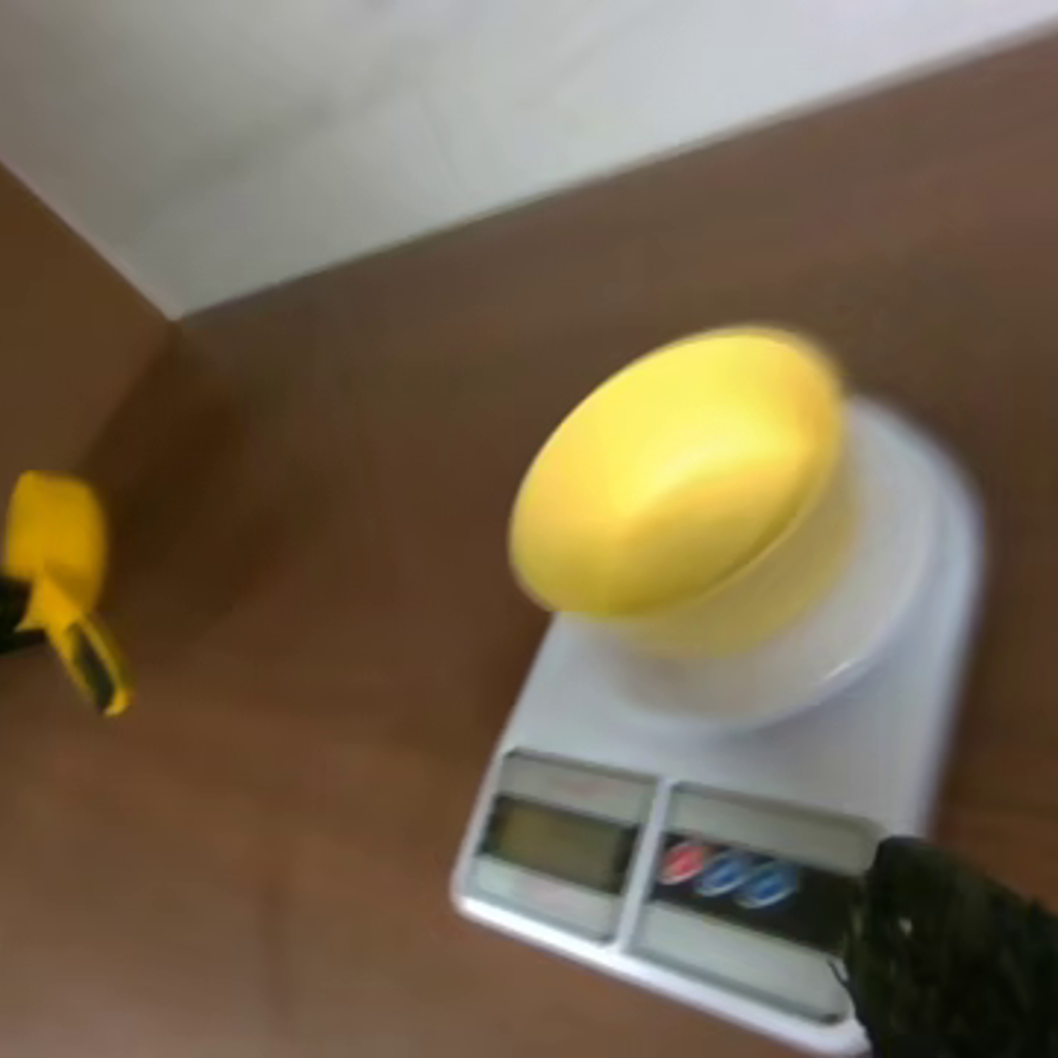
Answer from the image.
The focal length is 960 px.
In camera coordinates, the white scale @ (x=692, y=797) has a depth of 31 cm.
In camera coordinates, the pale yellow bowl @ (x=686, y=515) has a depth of 36 cm.
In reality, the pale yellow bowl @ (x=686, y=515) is 12 cm wide.
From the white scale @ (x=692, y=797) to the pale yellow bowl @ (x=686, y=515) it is 10 cm.
